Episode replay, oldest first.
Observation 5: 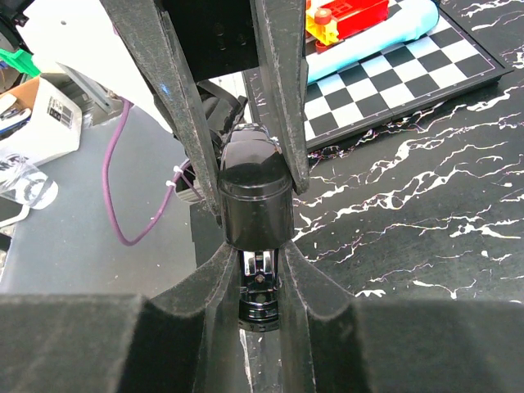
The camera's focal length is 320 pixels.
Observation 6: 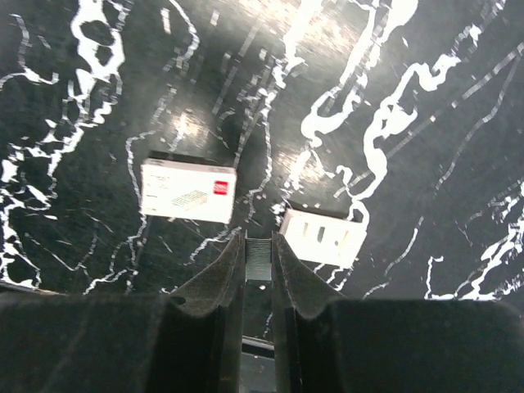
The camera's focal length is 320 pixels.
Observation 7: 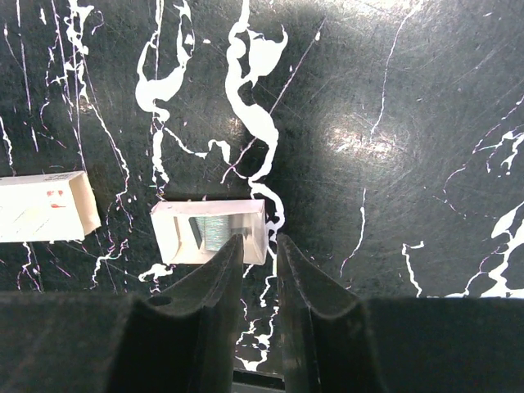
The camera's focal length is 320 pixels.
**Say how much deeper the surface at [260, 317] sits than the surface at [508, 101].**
The depth gap between the surface at [508, 101] and the farther surface at [260, 317] is 6.9 centimeters.

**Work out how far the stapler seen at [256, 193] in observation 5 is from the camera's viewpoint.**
The estimated depth of the stapler seen at [256, 193] in observation 5 from the camera is 11.0 centimeters.

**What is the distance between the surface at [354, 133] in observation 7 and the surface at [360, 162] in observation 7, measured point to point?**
As the crow flies, the surface at [354, 133] in observation 7 to the surface at [360, 162] in observation 7 is 1.4 centimeters.

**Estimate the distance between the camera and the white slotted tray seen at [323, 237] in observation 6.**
The camera is separated from the white slotted tray seen at [323, 237] in observation 6 by 21.9 centimeters.

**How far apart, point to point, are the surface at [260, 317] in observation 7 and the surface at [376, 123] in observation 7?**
The surface at [260, 317] in observation 7 and the surface at [376, 123] in observation 7 are 13.1 centimeters apart.

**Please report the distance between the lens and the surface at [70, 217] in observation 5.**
The surface at [70, 217] in observation 5 has a depth from the camera of 57.8 centimeters.

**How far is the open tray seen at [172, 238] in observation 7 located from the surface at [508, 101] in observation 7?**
Going straight from the open tray seen at [172, 238] in observation 7 to the surface at [508, 101] in observation 7 covers 16.0 centimeters.

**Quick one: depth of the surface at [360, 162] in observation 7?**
The surface at [360, 162] in observation 7 has a depth from the camera of 14.6 centimeters.

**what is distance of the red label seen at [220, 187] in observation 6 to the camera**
The depth of the red label seen at [220, 187] in observation 6 is 18.8 centimeters.

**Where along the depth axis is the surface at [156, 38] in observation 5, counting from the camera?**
The surface at [156, 38] in observation 5 sits 10.6 centimeters from the camera.

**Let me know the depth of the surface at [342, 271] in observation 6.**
The image puts the surface at [342, 271] in observation 6 at a depth of 24.4 centimeters.

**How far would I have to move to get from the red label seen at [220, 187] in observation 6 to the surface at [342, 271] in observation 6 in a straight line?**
The distance of the red label seen at [220, 187] in observation 6 from the surface at [342, 271] in observation 6 is about 11.9 centimeters.

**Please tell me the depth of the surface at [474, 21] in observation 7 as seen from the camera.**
The distance between the lens and the surface at [474, 21] in observation 7 is 11.7 centimeters.

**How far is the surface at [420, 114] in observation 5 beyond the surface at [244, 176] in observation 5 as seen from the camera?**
The surface at [420, 114] in observation 5 sits deeper in the scene than the surface at [244, 176] in observation 5, by 33.3 centimeters.

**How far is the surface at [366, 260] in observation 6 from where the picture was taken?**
In camera coordinates, the surface at [366, 260] in observation 6 has a depth of 24.1 centimeters.

